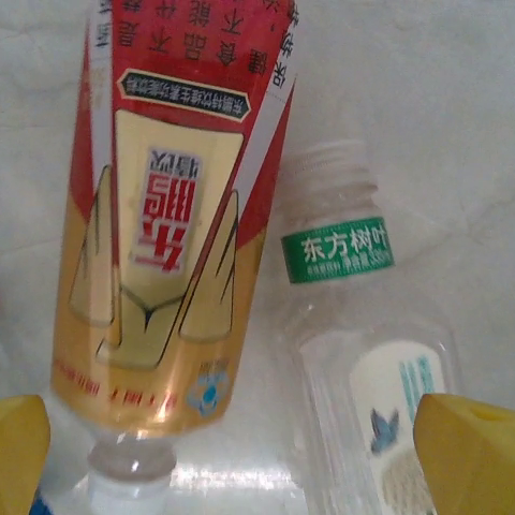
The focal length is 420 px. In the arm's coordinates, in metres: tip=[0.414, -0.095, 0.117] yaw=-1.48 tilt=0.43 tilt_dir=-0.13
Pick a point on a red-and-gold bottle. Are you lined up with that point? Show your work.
Red-and-gold bottle: at (170, 236)
Going straight down, the gripper lands at: (218, 369)
Gap right in the picture ≈ -0.013 m
Gap up in the picture ≈ 0.040 m
Picture right, in the arm's axes = (cos(yaw), sin(yaw)) = (cos(-1.48), sin(-1.48)) = (0.091, -0.996)
Picture up, in the arm's axes = (-sin(yaw), cos(yaw)) = (0.996, 0.091)
Move = gap right × picture right + gap up × picture up = -0.013 × (0.091, -0.996) + 0.040 × (0.996, 0.091) = (0.039, 0.017) m
New position = tip + move = (0.414, -0.095) + (0.039, 0.017) = (0.453, -0.078) m
Distance to move = √(0.039² + 0.017²) = 0.043 m
Lined up (within 0.02 m)? 0.043 ≥ 0.02, so no
